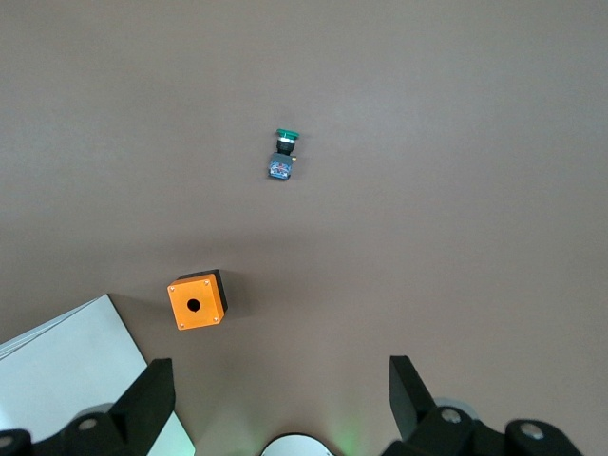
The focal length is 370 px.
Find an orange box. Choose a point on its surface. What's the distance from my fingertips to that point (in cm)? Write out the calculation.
Where the fingertips would meet: pixel (282, 363), depth ≈ 16.4 cm
Orange box: pixel (197, 296), depth ≈ 59.7 cm
Forward = object depth - fingertip depth = 59.7 - 16.4 = 43.3 cm
Right of the fingertips ≈ -16.7 cm
Down from the fingertips ≈ 5.0 cm
Distance = sqrt(forward^2 + right^2 + down^2) = sqrt(43.3^2 + (-16.7)^2 + 5.0^2) = 46.7 cm
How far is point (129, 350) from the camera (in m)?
0.649
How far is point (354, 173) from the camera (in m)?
0.621
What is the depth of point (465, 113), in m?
0.600
